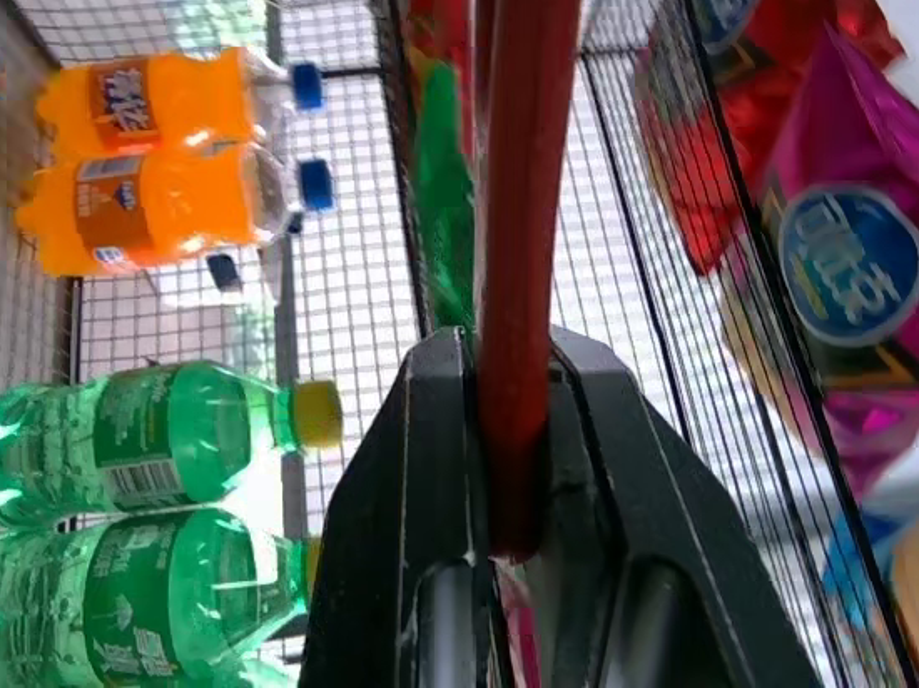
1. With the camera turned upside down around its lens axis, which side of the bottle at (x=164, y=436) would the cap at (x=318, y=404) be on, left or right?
Left.
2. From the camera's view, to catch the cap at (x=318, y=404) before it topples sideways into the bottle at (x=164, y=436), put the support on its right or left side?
Left.
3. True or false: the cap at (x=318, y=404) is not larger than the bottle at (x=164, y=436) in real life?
True.
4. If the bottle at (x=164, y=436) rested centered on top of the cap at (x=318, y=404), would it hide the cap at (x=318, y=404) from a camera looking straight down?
Yes.
